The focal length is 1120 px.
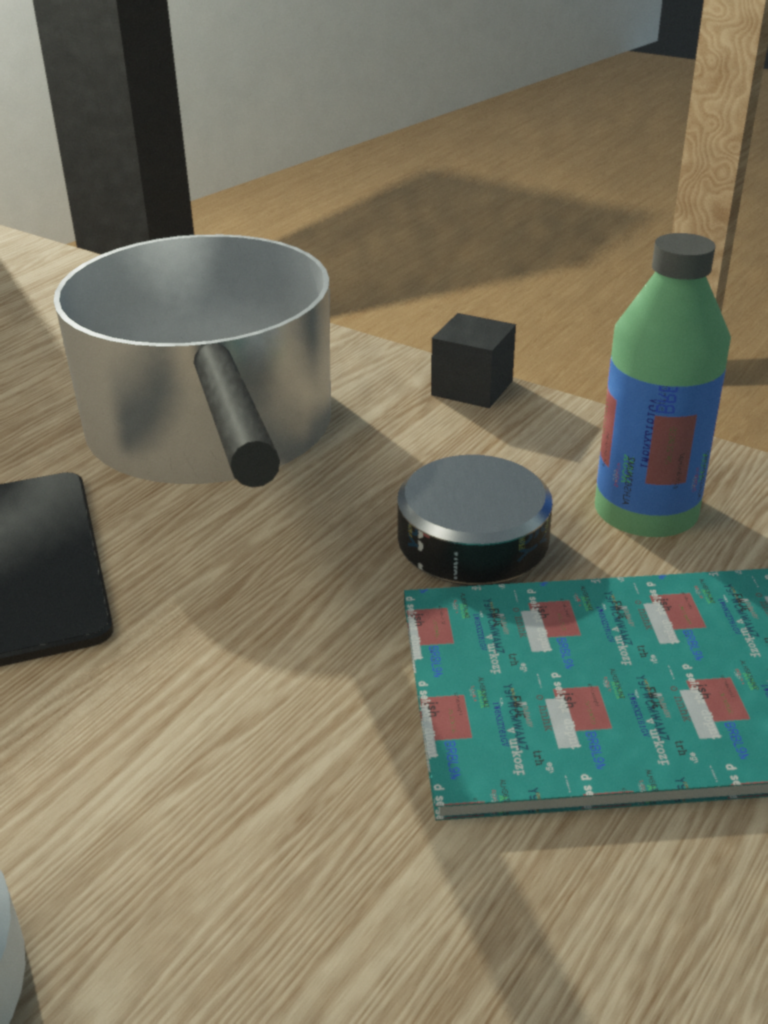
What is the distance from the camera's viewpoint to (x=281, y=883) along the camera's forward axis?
0.447 metres

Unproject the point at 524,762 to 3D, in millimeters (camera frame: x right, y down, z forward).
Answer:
(61, 109, 485)

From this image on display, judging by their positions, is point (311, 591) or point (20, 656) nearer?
point (20, 656)

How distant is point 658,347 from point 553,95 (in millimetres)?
4199

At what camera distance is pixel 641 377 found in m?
0.584

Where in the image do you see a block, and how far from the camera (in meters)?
(472, 359), 0.743 meters

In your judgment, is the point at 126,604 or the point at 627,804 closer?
the point at 627,804

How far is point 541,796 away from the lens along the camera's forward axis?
1.540 feet

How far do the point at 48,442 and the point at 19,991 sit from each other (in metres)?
0.401

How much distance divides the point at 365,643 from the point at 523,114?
401.2 cm

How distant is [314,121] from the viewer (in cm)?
375.2

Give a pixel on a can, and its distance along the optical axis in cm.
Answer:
(474, 519), 59.1 cm

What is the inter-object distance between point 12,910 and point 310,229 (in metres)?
3.027

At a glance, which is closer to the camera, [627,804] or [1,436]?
[627,804]

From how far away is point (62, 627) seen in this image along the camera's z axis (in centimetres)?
56.5

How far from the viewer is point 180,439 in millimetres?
667

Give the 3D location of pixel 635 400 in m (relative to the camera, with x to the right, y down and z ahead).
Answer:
(0.133, -0.059, 0.593)

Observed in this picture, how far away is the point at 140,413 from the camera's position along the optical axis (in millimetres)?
661

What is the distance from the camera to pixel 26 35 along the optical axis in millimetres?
2882
